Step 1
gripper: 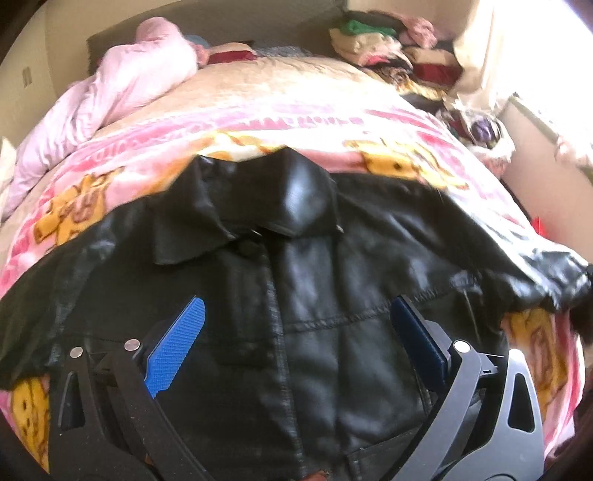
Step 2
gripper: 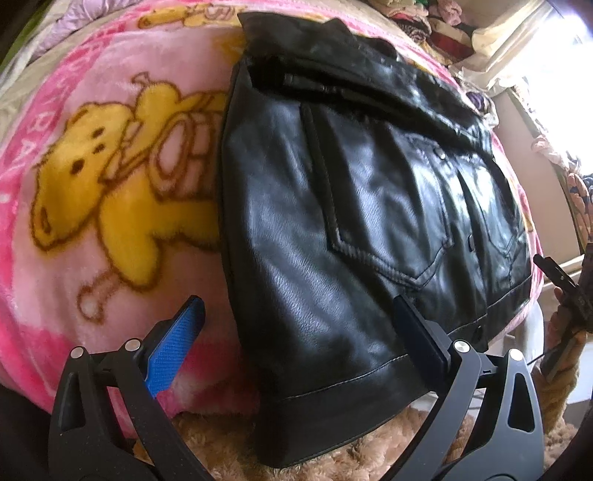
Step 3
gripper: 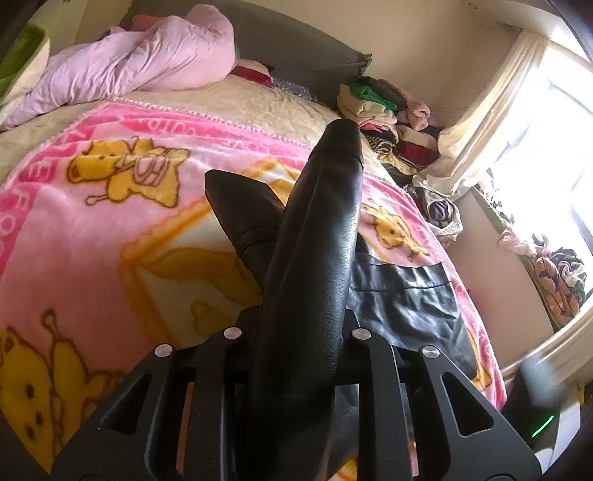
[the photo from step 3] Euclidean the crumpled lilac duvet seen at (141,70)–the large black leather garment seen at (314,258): 751 mm.
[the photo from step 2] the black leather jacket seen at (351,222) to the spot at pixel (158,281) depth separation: 28 mm.
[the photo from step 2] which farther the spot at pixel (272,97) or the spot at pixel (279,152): The spot at pixel (272,97).
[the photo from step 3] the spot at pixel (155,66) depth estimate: 443 mm.
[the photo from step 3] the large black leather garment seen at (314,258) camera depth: 79 mm.
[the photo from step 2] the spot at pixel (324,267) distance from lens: 115 mm.
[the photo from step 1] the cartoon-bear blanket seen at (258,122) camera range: 387 mm.
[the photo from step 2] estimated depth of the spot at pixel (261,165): 121 mm.
